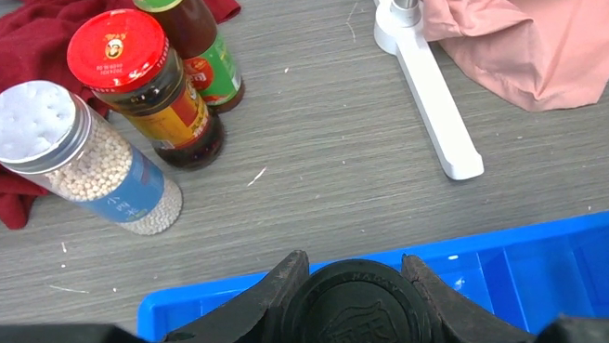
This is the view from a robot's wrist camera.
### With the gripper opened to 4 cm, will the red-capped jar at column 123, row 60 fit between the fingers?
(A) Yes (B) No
B

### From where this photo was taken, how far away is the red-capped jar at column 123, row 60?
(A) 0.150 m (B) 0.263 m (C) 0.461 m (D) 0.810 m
B

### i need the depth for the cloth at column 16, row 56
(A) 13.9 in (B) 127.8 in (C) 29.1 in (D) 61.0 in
A

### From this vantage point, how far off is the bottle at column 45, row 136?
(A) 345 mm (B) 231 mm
B

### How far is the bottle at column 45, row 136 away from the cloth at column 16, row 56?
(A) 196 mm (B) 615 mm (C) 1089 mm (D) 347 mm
A

